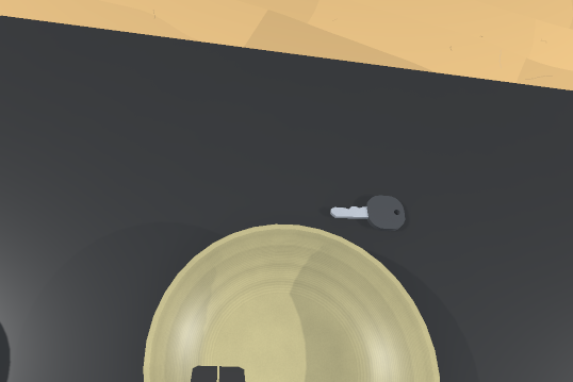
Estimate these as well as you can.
(1) How far must the jaws travel forward to reach the level of the bowl at x=289, y=313?
Solution: Estimated 107 millimeters.
(2) Approach-axis distance from fingertips to the key at x=376, y=213, please.
Solution: 162 millimeters or so.
(3) Exercise: find the lateral displacement from the fingertips to the bowl at x=289, y=313.
Solution: I'd say 38 millimeters right.
